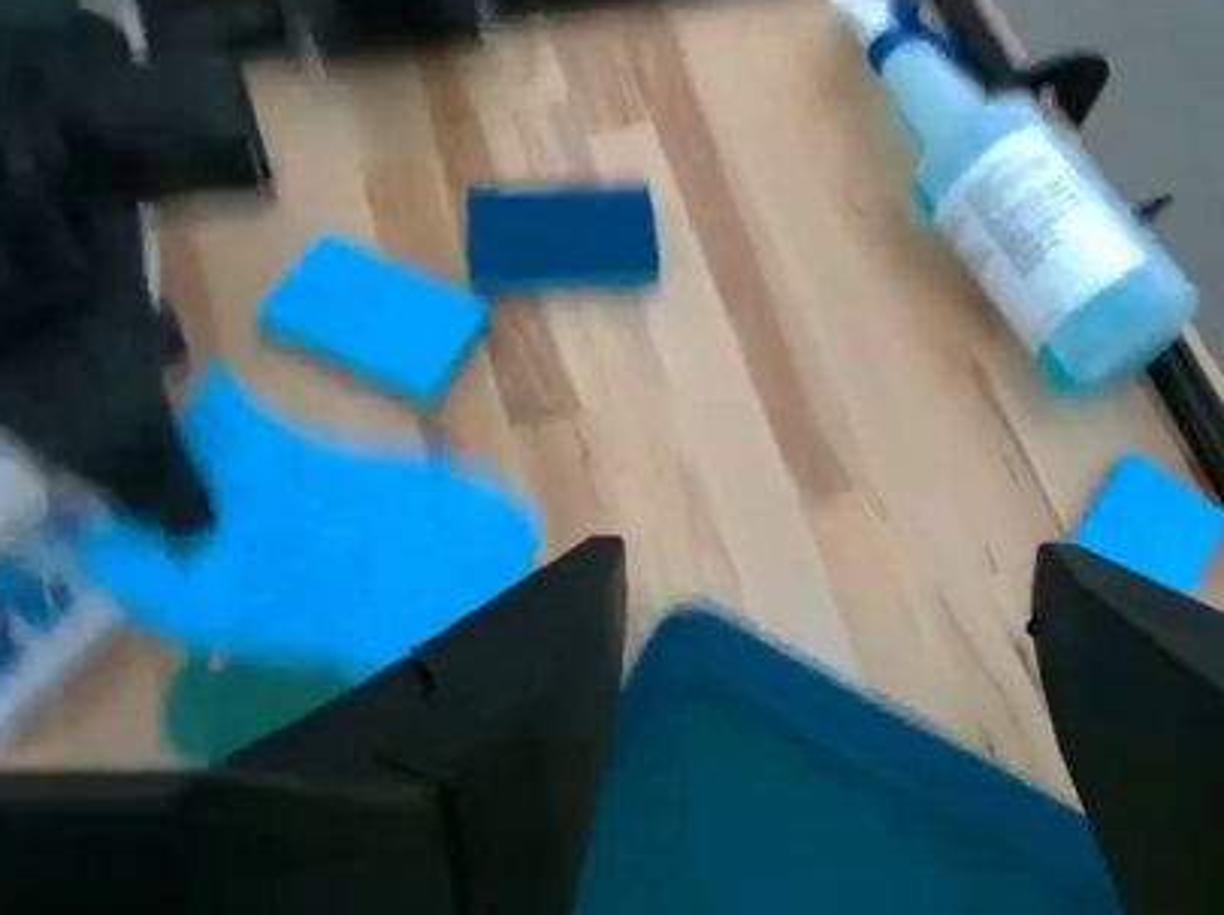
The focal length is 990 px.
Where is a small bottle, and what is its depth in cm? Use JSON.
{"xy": [1086, 285], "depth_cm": 49.9}
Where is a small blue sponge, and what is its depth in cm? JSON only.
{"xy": [1152, 526], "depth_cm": 50.9}
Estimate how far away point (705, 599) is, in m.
0.480
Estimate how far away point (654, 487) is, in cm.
50.5
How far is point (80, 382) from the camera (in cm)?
24.9
